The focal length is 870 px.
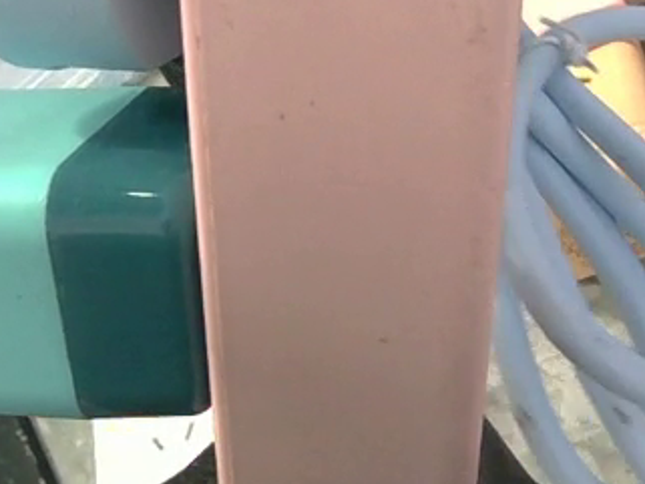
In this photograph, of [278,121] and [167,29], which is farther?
[167,29]

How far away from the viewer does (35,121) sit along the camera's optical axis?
10.1 centimetres

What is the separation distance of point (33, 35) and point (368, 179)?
0.119ft

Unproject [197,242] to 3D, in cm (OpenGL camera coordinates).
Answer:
(-1.1, 0.0, -8.2)

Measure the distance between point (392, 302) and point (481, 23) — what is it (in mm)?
25

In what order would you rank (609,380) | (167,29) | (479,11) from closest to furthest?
(479,11) < (167,29) < (609,380)

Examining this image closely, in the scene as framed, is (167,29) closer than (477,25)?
No

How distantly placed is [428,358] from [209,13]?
35 mm

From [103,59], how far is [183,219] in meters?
0.02

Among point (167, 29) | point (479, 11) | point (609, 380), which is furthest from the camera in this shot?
point (609, 380)

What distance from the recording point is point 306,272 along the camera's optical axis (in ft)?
0.25

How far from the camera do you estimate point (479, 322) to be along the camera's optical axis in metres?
0.08

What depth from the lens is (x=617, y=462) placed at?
0.29 m

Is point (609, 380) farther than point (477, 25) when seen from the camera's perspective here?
Yes

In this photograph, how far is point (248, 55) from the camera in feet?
0.23

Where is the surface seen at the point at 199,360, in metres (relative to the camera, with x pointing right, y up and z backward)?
(-0.012, -0.011, -0.084)

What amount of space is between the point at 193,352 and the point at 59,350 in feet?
0.04

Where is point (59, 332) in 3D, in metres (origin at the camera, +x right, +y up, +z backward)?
(-0.024, -0.009, -0.084)

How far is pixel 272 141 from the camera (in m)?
0.07

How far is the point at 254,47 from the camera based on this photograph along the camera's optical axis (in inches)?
2.74

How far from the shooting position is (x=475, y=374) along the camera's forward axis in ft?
0.26

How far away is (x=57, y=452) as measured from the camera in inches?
17.26
